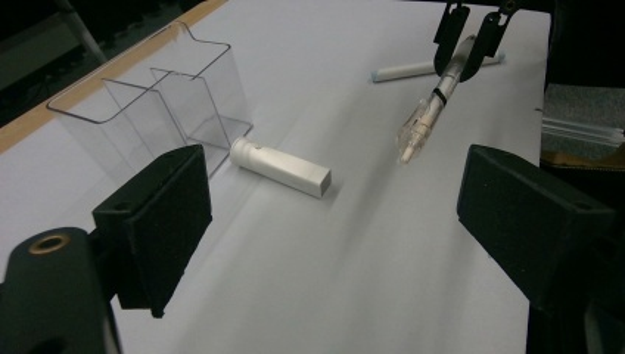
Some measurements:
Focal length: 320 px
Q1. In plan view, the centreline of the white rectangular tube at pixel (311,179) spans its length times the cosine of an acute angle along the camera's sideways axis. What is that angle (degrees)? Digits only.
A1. 27

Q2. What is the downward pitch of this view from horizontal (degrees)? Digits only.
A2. 48

